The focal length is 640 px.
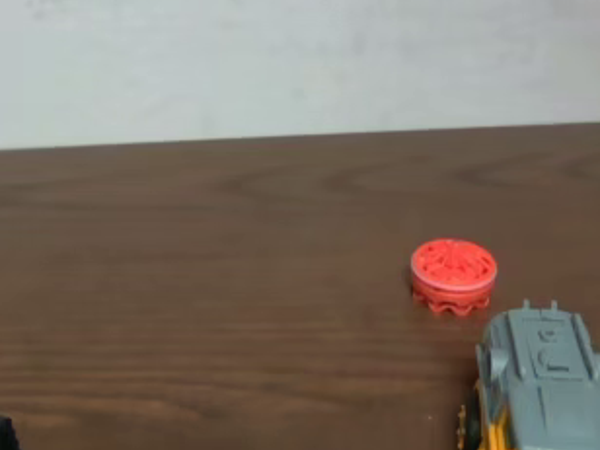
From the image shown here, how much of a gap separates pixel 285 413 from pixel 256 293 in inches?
4.04

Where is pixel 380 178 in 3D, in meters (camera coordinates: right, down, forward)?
(0.068, -0.040, 0.536)

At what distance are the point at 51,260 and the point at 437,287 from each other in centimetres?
26.9

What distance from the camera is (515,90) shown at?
0.601 metres

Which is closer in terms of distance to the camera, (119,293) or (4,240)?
(119,293)

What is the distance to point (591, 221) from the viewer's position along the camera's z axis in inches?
18.37

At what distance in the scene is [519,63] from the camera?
0.587m

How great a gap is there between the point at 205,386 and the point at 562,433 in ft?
0.612

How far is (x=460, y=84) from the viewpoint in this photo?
1.958ft

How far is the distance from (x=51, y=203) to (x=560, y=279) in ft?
1.290

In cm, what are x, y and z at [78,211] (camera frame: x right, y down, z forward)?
(-17.6, -1.1, 50.7)

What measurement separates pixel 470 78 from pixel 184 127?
27.6 cm

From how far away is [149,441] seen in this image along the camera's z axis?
1.014ft

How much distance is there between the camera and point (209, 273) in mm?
429

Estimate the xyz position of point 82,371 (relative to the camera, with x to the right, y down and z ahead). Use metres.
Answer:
(-0.121, 0.081, 0.352)

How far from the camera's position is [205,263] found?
0.438 metres

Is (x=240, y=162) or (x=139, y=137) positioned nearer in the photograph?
(x=240, y=162)

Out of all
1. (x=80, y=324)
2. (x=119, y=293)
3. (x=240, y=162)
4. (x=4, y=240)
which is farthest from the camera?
(x=240, y=162)

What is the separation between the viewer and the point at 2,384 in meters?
0.346

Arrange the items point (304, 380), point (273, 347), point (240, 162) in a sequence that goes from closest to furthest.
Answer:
point (304, 380), point (273, 347), point (240, 162)

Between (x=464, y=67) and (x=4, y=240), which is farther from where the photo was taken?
(x=464, y=67)

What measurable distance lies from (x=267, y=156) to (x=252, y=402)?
0.293 m

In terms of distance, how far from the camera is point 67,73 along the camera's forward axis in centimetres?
57.9
